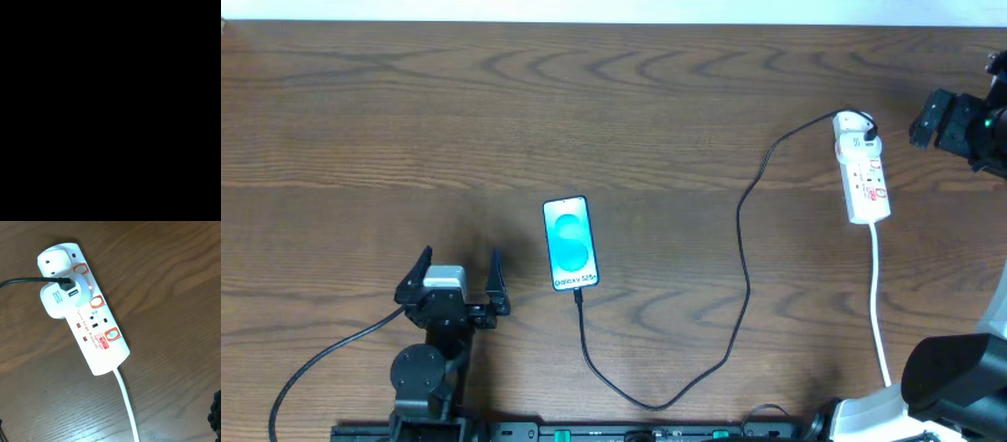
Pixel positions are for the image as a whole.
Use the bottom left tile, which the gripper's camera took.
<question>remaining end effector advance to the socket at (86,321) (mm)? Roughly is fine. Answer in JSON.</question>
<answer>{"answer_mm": 233}</answer>
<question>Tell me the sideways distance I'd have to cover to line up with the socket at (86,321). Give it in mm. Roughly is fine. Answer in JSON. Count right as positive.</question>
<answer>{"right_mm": -13}</answer>
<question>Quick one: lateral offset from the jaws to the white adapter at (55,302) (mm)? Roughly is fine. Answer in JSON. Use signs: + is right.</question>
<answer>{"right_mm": -54}</answer>
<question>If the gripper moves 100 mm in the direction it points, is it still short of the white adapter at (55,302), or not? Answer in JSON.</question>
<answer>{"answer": true}</answer>
